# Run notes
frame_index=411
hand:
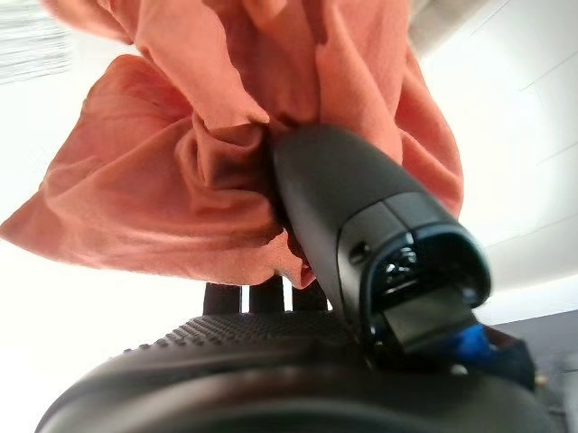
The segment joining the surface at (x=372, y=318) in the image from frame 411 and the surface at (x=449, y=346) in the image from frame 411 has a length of 1.3 cm.
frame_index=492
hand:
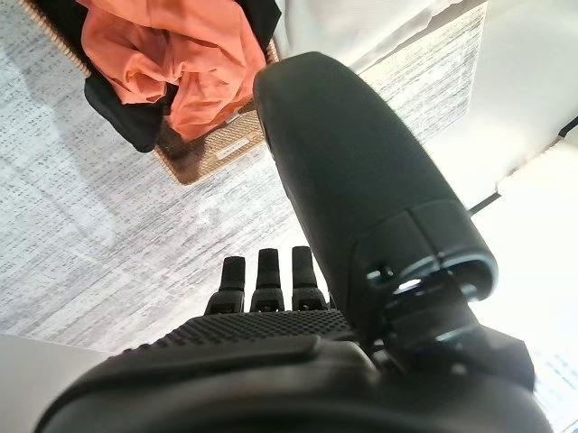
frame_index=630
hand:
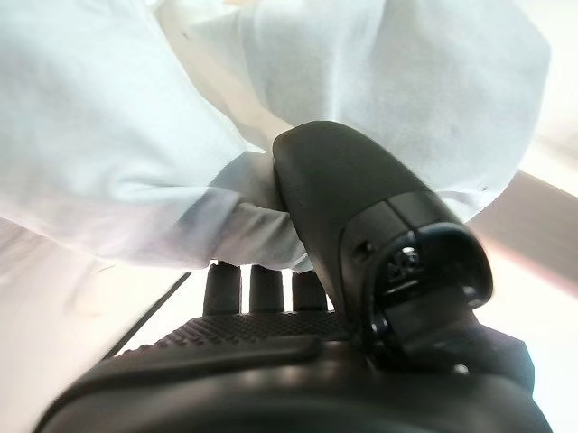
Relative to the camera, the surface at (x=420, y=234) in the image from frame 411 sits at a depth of 4.9 cm.
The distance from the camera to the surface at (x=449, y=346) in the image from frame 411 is 4.8 cm.
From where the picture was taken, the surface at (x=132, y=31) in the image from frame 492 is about 44.3 cm away.
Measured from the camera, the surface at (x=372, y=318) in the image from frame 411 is 5.3 cm away.
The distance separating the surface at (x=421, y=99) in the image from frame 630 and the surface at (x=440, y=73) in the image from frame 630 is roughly 1.2 cm.
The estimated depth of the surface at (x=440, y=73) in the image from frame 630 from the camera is 11.1 cm.
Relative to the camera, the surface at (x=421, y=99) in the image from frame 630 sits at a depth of 11.3 cm.
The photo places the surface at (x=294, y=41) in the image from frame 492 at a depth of 47.8 cm.
